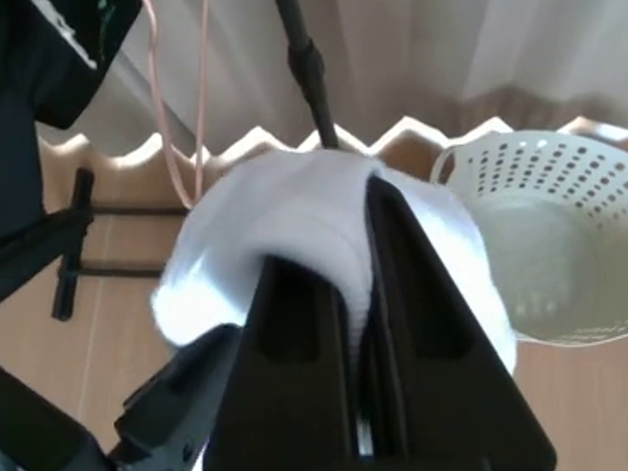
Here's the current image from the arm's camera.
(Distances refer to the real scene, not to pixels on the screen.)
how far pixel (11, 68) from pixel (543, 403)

116.2 centimetres or so.

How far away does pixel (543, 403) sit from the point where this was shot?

Its depth is about 120.2 centimetres.

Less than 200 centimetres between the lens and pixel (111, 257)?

Yes.

